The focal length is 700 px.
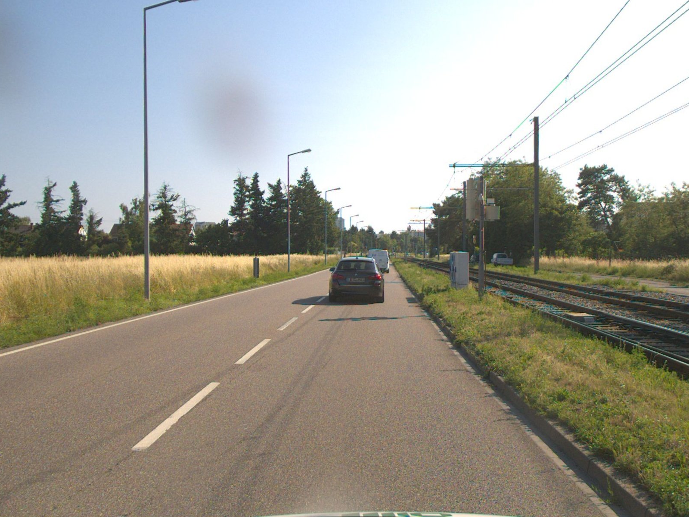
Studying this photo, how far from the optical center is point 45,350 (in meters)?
11.3

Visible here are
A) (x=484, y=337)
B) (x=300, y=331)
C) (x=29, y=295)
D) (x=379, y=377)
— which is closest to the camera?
(x=379, y=377)

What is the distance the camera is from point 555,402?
6.66 meters

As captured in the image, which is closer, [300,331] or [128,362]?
[128,362]

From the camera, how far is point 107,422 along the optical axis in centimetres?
647

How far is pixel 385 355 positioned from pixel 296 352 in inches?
57.2

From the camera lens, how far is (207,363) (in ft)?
33.1

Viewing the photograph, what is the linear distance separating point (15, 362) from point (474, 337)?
7.14 meters

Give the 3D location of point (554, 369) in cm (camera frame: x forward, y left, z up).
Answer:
(809, -246, -123)

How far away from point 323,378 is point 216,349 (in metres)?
3.24

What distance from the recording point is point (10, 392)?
7.89m

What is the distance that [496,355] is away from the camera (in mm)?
9569

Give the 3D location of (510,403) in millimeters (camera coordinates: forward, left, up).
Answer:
(7484, -1788, -1488)

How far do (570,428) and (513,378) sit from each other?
6.93ft

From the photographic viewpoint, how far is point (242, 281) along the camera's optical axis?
34.7 metres

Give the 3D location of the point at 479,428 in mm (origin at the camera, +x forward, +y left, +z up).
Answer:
(6418, -1249, -1500)

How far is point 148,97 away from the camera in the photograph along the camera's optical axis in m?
20.5

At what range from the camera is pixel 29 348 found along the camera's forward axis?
1155 cm

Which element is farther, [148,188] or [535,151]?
[535,151]

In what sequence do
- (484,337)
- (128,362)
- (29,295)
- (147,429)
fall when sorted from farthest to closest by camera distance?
(29,295)
(484,337)
(128,362)
(147,429)

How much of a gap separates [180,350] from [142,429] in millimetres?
5265

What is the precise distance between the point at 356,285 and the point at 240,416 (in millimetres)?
15178
